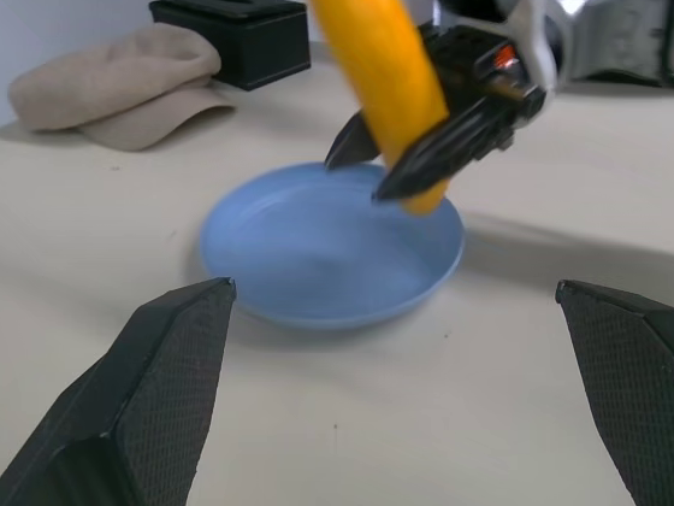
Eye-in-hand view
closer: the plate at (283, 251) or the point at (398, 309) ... The point at (398, 309)
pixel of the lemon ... No lemon in this image
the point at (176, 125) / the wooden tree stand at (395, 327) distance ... No wooden tree stand in this image
